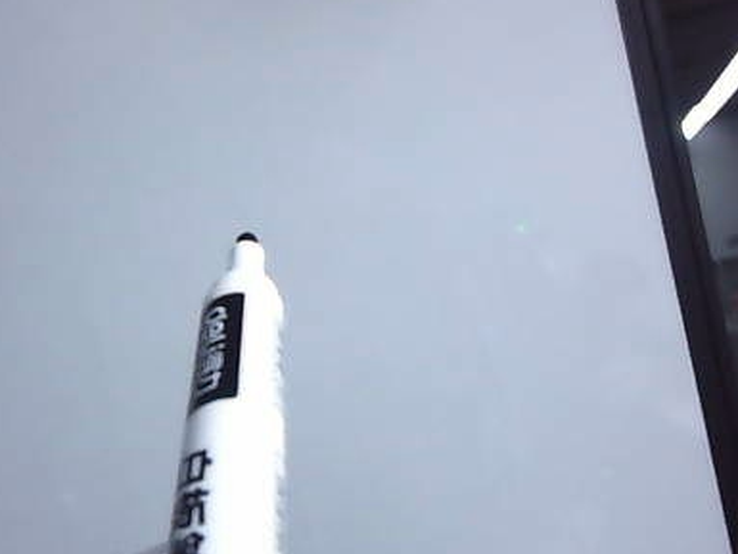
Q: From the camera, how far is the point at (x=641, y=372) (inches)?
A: Roughly 15.9 inches from the viewpoint.
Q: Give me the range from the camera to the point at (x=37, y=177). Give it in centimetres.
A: The point at (x=37, y=177) sits about 46.8 centimetres away.
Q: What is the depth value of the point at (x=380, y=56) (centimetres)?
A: Around 44.2 centimetres.
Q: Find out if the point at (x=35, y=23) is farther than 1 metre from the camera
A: no
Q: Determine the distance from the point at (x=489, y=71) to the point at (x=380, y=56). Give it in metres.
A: 0.055 metres
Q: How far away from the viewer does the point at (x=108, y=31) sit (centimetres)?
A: Maybe 46.9 centimetres.
